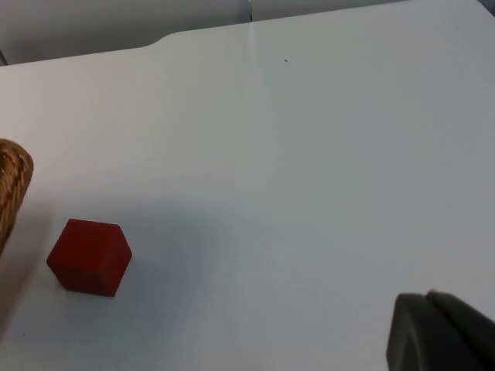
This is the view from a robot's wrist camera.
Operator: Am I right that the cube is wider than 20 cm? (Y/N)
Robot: N
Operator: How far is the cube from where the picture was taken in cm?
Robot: 40.4 cm
